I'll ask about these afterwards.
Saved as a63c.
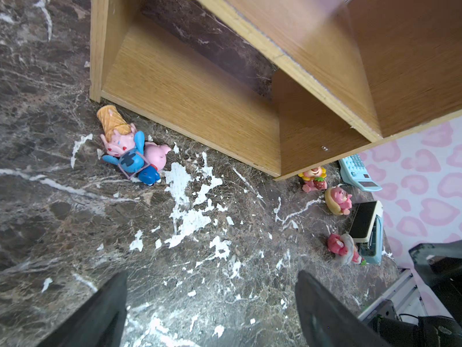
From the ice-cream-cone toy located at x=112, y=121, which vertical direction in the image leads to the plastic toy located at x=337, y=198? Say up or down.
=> Down.
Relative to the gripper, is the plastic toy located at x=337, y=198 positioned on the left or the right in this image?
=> Right.
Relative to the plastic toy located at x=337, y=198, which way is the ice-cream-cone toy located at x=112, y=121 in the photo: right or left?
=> Left.
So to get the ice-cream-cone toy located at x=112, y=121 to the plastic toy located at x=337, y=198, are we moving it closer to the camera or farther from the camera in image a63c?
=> Farther.
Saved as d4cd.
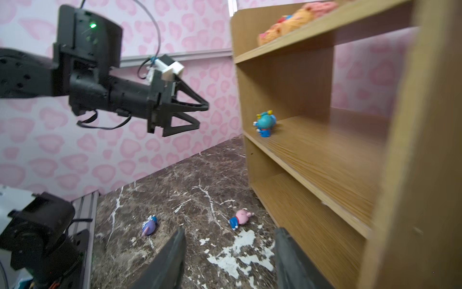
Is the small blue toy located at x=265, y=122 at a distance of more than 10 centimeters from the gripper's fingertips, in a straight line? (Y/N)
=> Y.
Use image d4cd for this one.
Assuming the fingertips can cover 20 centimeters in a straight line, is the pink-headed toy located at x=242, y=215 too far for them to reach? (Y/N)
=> Y.
